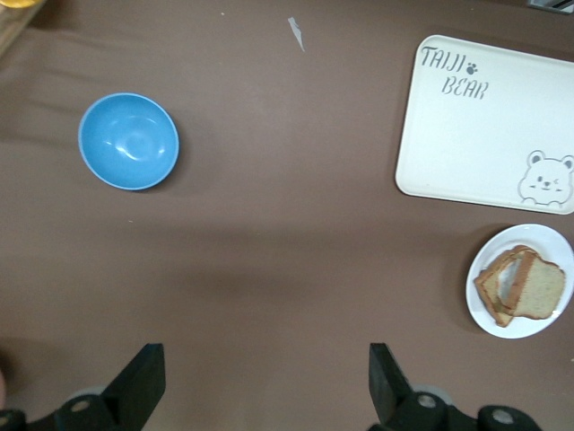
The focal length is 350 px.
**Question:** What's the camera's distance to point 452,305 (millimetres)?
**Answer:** It's roughly 664 millimetres from the lens.

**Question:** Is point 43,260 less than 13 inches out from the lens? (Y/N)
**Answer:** N

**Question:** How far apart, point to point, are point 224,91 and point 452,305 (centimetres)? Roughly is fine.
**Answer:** About 57 centimetres.

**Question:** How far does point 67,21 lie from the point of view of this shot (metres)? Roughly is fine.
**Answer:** Maybe 0.50 metres.

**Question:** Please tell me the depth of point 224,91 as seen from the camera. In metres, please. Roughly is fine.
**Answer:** 0.55 metres from the camera.

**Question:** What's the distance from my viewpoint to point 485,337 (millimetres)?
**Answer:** I'd estimate 686 millimetres.

